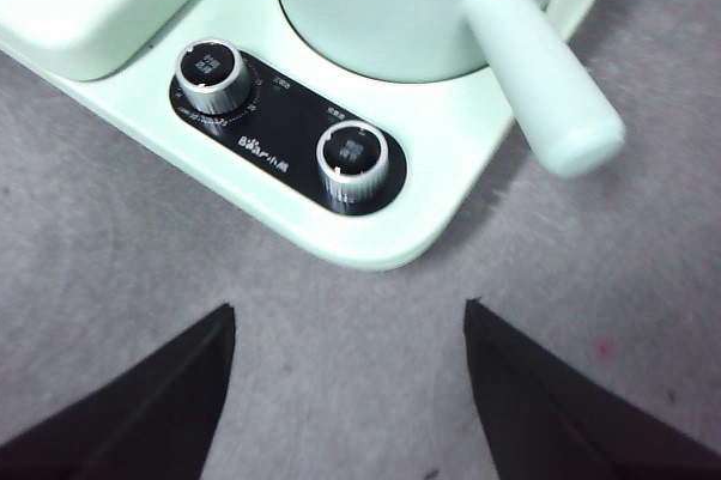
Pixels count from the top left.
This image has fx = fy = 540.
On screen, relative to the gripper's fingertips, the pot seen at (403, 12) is higher.
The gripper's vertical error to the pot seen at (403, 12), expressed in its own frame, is 60mm up.
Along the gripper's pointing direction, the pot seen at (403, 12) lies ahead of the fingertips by 141mm.
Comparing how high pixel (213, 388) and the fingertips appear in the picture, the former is lower.
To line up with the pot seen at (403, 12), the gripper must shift right.
